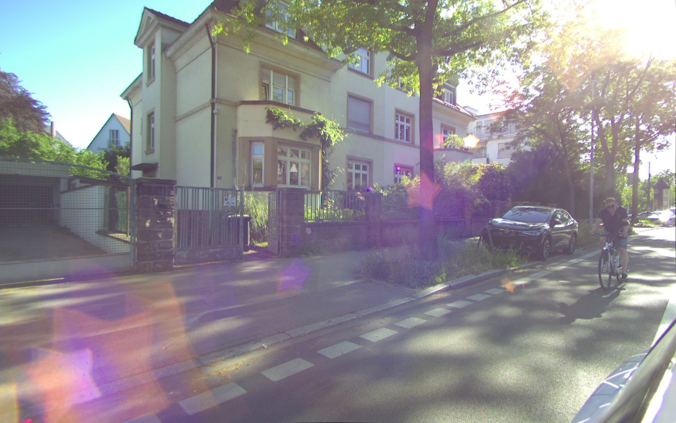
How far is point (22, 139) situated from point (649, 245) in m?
37.8

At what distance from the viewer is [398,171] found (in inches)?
836

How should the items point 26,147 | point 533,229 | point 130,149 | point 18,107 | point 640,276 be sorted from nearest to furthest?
point 640,276 → point 533,229 → point 130,149 → point 26,147 → point 18,107

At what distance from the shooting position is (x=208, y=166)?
13.5 metres

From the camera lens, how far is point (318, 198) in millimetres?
14965

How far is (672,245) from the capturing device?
14185mm

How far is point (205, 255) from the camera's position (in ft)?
25.9

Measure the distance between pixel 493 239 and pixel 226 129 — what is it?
9973 millimetres

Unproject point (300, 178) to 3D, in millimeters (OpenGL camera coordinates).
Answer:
(-1375, 1165, -14475)

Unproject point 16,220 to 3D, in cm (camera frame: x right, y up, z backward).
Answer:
(-1638, -64, -1803)

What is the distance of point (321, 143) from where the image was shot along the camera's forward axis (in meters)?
16.0

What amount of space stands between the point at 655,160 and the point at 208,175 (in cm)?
4911

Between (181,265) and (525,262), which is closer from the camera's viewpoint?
(181,265)

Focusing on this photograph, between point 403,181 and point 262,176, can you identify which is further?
point 403,181

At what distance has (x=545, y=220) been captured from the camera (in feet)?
36.3

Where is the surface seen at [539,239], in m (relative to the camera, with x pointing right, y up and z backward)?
(6.12, -0.91, -10.40)

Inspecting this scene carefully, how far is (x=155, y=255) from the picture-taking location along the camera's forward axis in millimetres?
6962

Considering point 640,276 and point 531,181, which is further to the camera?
point 531,181

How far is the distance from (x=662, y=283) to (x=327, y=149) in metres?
12.7

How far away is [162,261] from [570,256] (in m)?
12.0

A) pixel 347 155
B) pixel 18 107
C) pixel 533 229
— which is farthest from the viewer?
pixel 18 107

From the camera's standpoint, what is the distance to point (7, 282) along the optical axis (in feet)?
18.9

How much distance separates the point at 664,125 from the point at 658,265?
98.6ft
